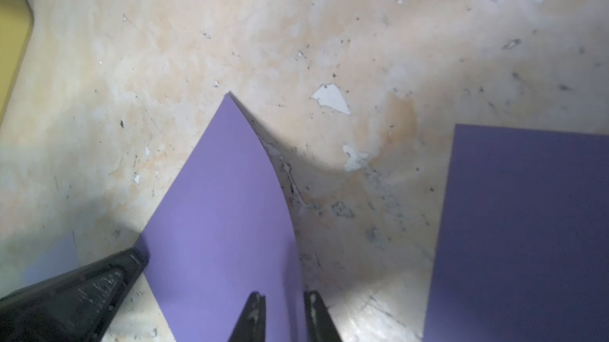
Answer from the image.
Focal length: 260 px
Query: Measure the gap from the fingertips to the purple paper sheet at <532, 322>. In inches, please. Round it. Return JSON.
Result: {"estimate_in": 3}
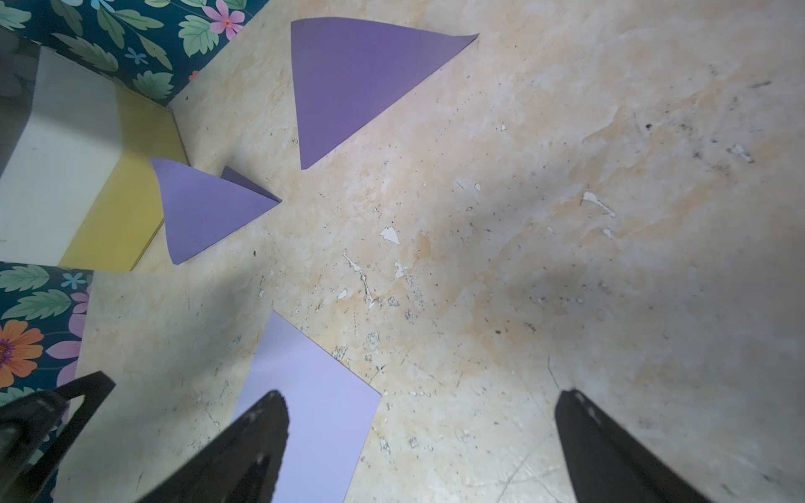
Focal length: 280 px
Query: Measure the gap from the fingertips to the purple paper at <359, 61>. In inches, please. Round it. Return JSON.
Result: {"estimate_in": 9}
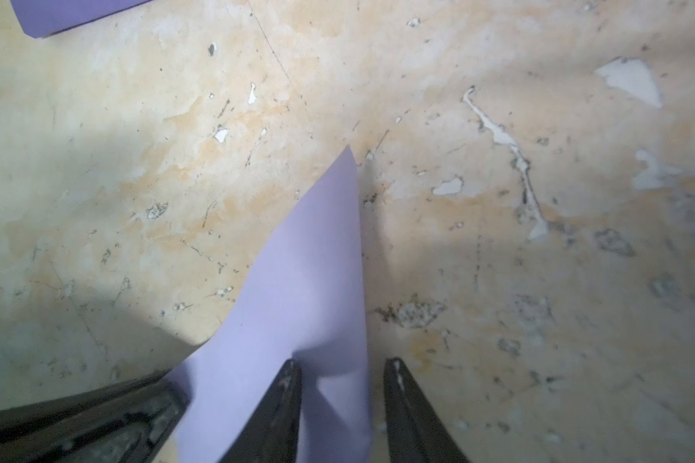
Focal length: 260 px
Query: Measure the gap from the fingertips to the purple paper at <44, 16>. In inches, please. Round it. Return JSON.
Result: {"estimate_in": 11}
